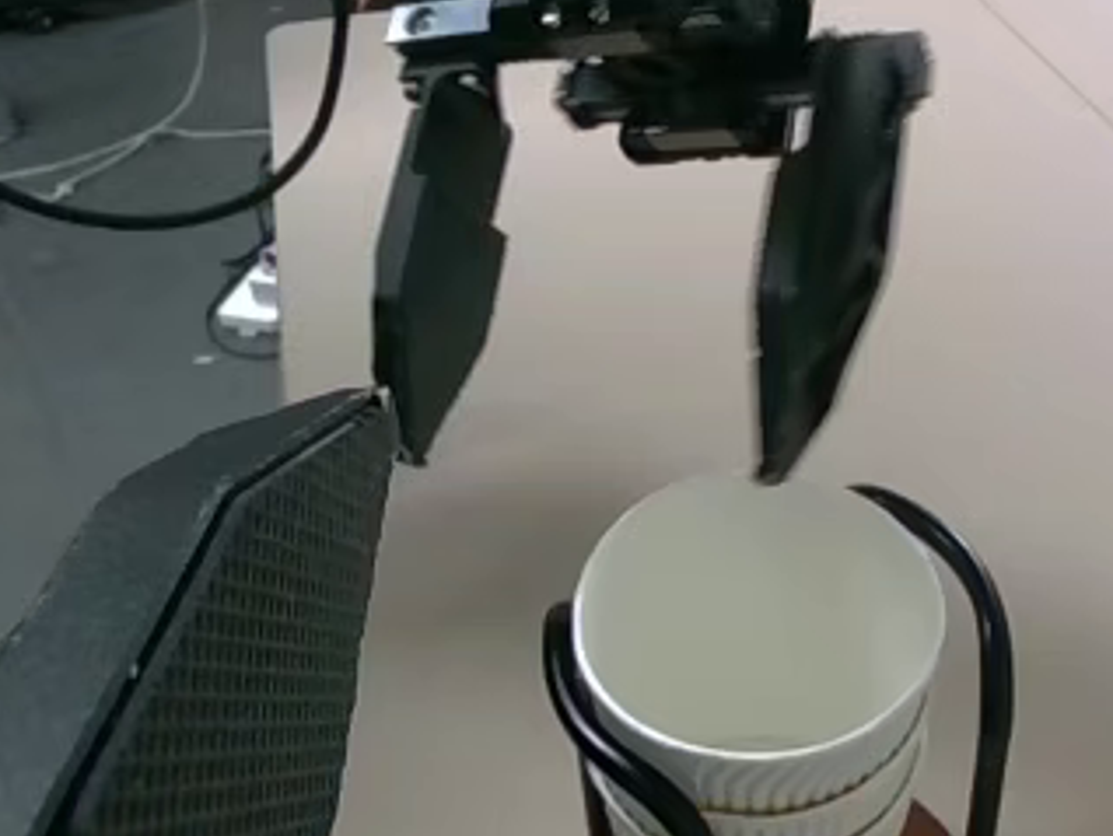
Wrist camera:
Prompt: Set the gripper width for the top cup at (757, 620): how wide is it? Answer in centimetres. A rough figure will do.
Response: 7

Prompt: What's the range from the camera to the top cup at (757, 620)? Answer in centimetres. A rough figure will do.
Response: 26

